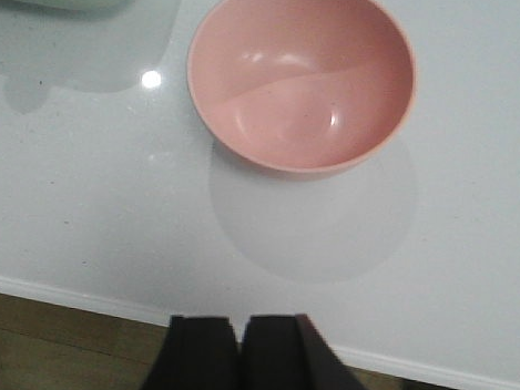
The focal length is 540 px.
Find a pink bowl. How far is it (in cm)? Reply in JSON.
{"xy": [301, 67], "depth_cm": 38.1}
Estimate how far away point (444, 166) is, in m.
0.369
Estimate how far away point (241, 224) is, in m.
0.355
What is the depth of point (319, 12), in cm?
37.0
